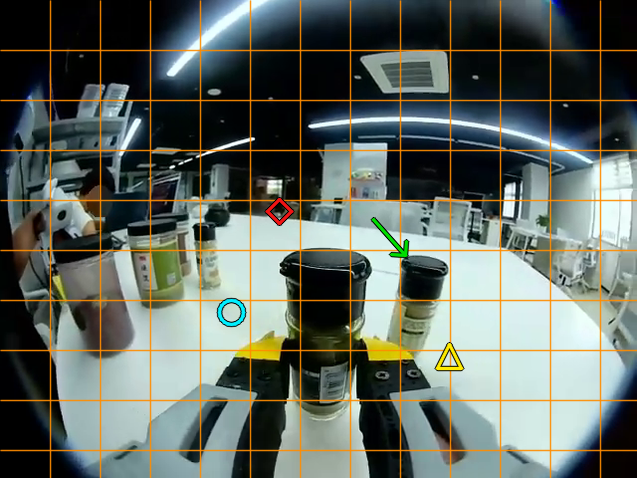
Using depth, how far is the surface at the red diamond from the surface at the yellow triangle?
571 cm
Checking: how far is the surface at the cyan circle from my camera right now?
26 cm
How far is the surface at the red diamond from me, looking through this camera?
565 cm
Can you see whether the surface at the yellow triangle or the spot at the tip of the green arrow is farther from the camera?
The spot at the tip of the green arrow
